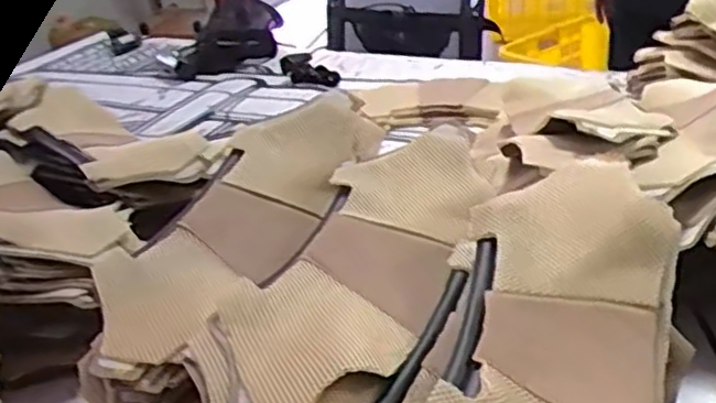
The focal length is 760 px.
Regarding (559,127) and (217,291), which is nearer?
(217,291)

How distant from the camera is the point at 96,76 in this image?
1570 millimetres

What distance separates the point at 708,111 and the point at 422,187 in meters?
0.285

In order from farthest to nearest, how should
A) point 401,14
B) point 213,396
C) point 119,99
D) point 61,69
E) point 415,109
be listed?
point 401,14, point 61,69, point 119,99, point 415,109, point 213,396

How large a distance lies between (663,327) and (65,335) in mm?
536

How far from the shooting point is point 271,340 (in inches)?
20.65

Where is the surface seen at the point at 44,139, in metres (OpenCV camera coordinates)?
(-0.379, -0.075, 0.920)

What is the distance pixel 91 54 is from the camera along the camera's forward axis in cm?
164.5

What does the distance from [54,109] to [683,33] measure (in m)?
0.875

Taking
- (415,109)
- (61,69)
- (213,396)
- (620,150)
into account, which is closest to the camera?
(213,396)

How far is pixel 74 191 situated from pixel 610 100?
600 millimetres

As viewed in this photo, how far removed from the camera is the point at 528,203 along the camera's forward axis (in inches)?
23.08

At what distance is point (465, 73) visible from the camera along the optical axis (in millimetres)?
1268

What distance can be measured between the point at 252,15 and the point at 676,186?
107.6cm

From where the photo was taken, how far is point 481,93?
112.1cm

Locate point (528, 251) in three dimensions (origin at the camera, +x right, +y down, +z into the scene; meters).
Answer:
(0.123, 0.036, 0.549)

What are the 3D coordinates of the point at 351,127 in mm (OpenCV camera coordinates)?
(-6, -72, 734)

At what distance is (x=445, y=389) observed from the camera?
17.67 inches

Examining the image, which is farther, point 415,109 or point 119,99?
point 119,99

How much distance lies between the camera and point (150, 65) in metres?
1.527

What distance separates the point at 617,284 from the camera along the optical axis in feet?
1.728

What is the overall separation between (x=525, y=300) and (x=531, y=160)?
0.608ft

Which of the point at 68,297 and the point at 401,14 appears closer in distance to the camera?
the point at 68,297
